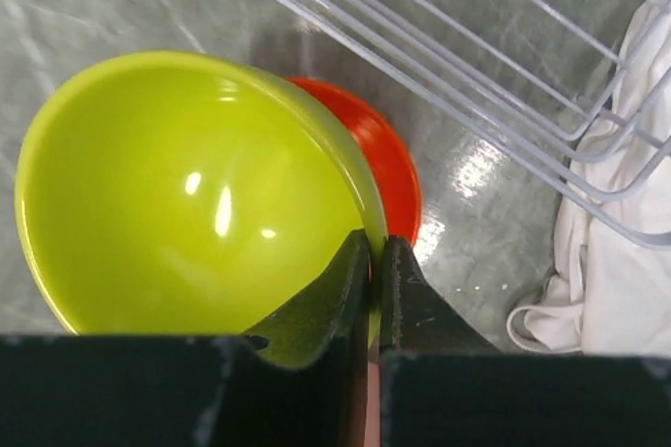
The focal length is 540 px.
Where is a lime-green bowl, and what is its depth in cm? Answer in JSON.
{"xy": [191, 189], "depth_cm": 17.5}
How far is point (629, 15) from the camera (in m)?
0.266
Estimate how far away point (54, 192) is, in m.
0.152
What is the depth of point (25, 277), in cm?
29.9
